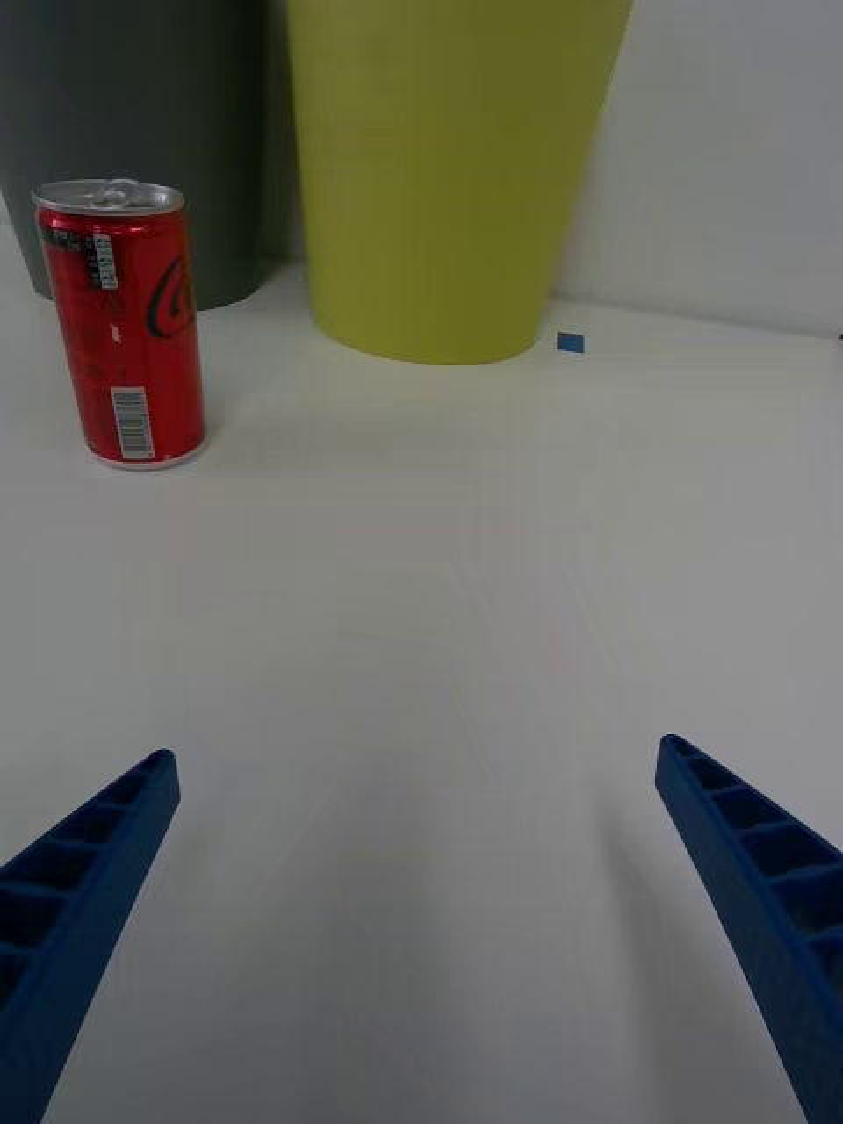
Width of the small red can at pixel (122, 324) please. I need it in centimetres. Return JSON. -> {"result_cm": 5.0}
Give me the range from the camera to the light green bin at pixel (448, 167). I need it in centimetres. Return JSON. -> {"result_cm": 35.3}
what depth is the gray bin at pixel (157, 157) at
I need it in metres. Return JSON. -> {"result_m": 0.395}
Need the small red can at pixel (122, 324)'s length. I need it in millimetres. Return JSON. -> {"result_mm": 109}
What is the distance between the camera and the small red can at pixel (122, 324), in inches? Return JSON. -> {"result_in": 10.0}
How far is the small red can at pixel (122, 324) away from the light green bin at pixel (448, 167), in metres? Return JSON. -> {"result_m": 0.198}
